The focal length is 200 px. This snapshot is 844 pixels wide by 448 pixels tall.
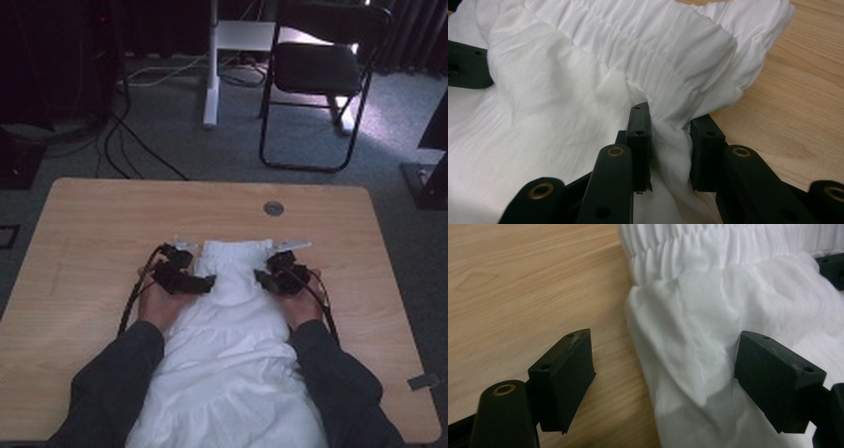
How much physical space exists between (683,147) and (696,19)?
2.14 inches

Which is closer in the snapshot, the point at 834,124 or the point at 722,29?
the point at 722,29

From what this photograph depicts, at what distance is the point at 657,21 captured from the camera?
0.323 feet

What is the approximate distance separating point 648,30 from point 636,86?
0.093 ft

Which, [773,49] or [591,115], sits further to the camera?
[773,49]

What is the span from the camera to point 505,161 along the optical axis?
95 millimetres

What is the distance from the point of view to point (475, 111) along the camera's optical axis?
11.3cm

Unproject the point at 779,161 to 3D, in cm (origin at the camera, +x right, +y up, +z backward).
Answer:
(6.9, -2.6, -10.4)

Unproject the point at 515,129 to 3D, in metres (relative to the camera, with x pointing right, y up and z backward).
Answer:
(-0.064, -0.009, -0.100)

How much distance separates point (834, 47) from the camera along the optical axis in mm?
132

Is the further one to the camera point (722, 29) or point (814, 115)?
point (814, 115)

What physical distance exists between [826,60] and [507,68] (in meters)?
0.193

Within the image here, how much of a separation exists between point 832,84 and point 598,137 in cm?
13.9

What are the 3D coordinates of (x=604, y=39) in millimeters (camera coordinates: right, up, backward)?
(-23, 40, -112)

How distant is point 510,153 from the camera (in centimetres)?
9.6

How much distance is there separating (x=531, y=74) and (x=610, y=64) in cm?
4.2

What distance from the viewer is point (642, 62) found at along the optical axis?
3.87 inches

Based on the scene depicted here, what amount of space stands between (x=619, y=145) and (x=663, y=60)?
4.5 cm

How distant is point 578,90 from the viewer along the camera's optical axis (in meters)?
0.104

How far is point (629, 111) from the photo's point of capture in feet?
0.315

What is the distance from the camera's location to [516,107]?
3.99 inches
